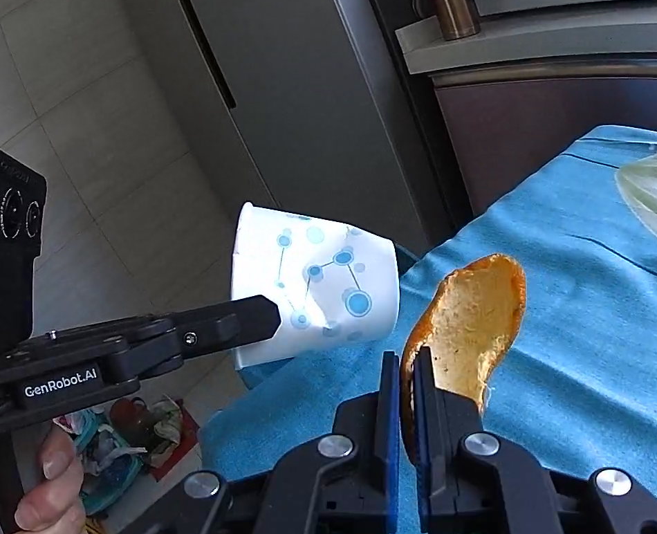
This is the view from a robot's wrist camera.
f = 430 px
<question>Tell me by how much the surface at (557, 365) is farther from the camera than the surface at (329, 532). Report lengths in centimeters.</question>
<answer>11.3</answer>
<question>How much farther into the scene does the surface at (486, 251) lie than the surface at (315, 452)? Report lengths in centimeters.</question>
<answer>19.8</answer>
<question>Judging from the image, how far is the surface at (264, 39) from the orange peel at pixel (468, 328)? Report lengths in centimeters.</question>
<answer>80.8</answer>
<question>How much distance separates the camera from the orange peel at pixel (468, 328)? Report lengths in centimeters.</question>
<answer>12.5</answer>
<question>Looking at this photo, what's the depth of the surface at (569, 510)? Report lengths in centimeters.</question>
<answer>5.8</answer>
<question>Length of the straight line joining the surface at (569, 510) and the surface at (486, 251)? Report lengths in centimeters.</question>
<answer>23.5</answer>
